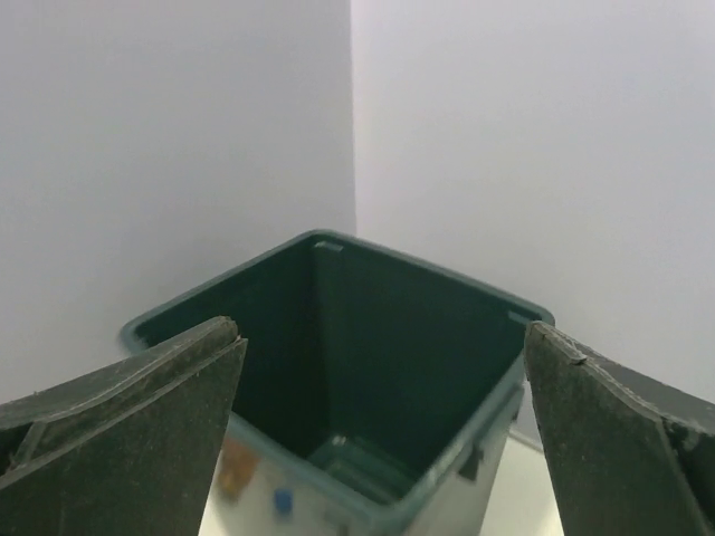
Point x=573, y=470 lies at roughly 10.2 centimetres from the camera.
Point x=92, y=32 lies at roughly 44.1 centimetres from the camera.
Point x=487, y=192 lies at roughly 65.8 centimetres from the camera.
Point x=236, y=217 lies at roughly 62.7 centimetres from the camera.
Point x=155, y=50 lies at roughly 48.7 centimetres from the camera.
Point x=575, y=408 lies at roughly 10.1 centimetres from the camera.
